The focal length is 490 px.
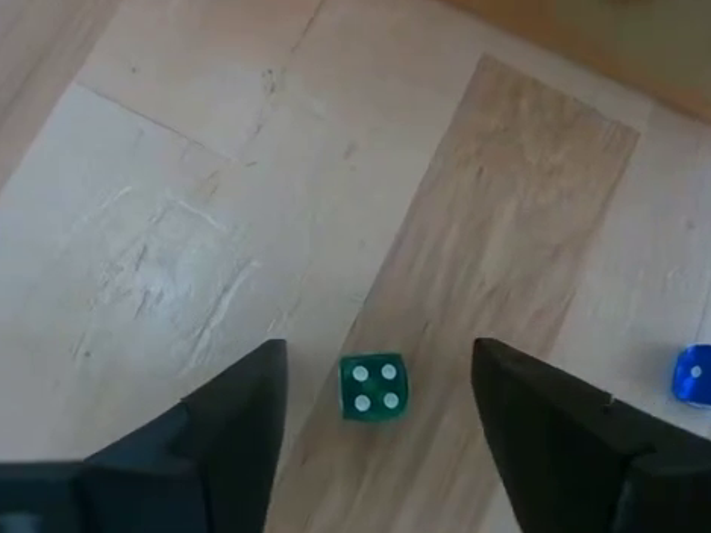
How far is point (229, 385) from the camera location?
80 mm

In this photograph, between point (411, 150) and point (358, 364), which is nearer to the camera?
point (358, 364)

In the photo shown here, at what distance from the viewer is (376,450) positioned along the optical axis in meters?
0.112

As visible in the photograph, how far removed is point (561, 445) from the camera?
0.073m

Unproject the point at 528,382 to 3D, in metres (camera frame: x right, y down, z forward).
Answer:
(0.029, 0.020, 0.083)

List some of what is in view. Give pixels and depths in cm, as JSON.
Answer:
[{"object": "tiny green die", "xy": [373, 388], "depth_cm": 10.1}]

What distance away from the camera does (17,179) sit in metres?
0.112

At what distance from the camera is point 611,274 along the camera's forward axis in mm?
124

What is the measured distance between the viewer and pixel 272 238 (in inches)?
4.57

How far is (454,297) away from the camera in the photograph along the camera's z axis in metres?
0.119

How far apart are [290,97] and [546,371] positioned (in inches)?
3.37

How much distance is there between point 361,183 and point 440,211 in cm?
2.0

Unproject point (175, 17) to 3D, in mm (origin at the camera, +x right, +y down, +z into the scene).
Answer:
(-45, -63, 121)

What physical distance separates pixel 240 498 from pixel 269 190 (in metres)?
0.071

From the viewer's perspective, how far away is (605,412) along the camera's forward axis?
2.82 inches

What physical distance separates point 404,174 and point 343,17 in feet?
0.145
